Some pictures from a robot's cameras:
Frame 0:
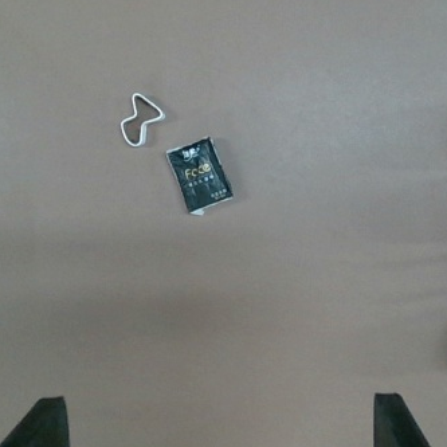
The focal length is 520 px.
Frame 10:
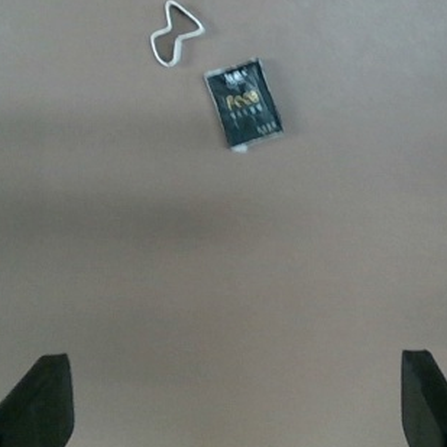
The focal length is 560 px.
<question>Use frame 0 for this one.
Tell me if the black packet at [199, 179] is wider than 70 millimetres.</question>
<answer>no</answer>
